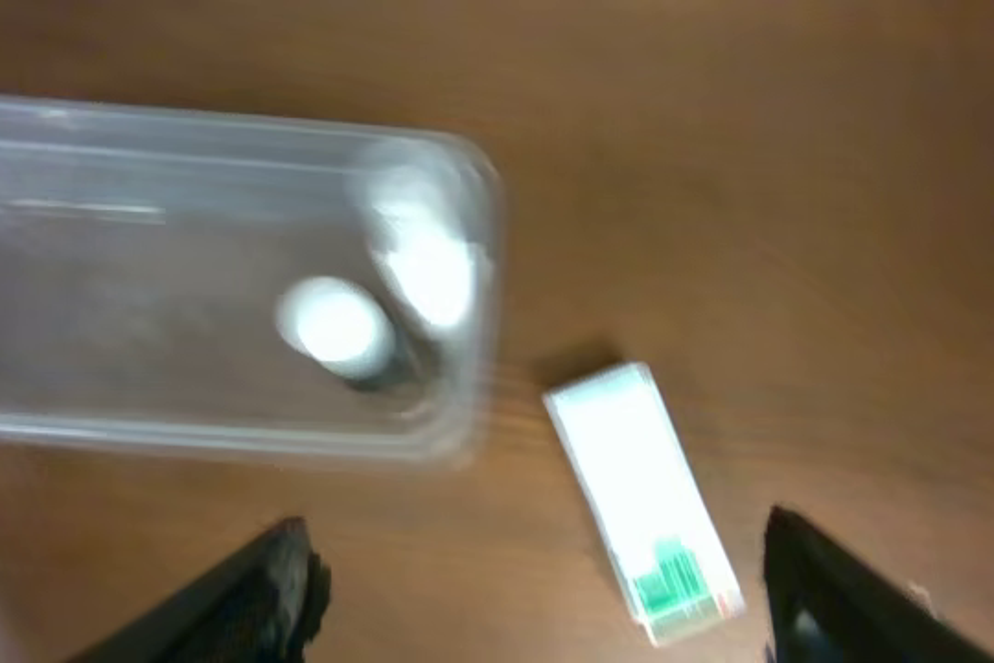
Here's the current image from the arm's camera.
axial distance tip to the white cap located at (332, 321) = 131mm
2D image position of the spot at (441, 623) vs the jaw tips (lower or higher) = lower
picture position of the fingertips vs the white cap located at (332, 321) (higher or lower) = lower
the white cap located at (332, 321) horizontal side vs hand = left
